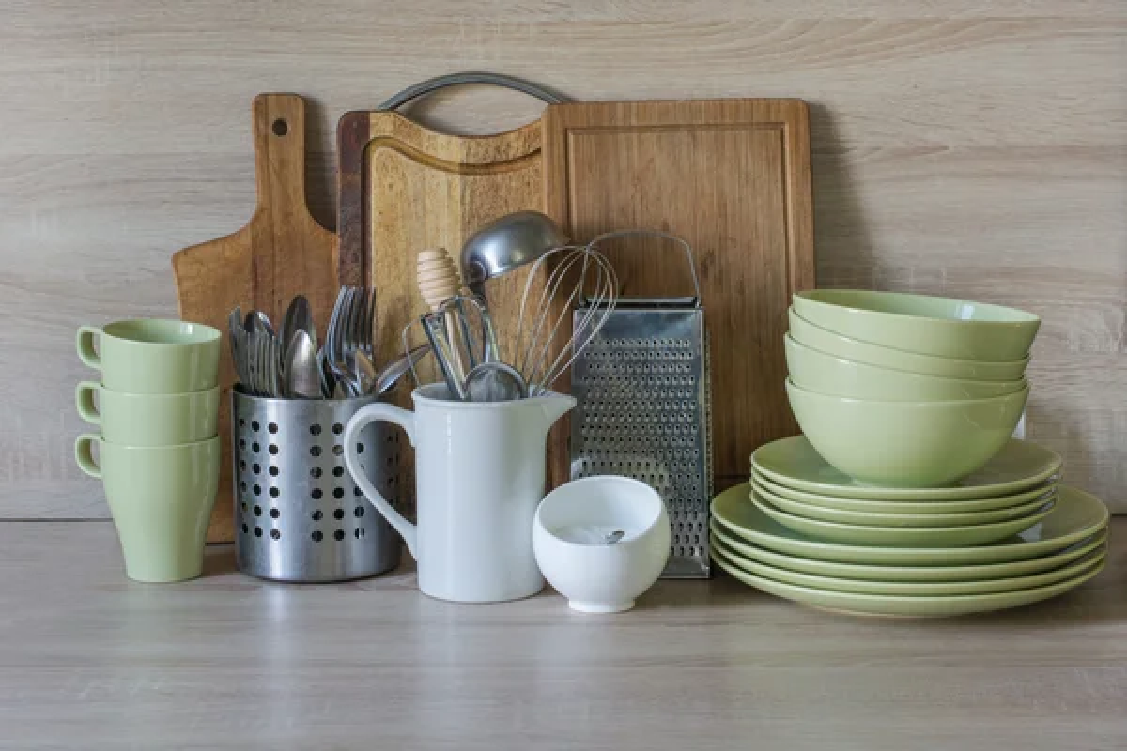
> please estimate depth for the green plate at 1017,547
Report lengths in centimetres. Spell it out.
One hundred forty-five centimetres.
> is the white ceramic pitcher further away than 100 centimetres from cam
Yes.
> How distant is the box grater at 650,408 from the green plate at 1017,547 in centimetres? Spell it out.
Twenty-eight centimetres.
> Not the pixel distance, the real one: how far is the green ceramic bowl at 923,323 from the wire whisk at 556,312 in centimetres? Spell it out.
Thirty-four centimetres.
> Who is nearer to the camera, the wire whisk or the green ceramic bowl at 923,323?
The green ceramic bowl.
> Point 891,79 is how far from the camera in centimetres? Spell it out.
One hundred seventy centimetres.
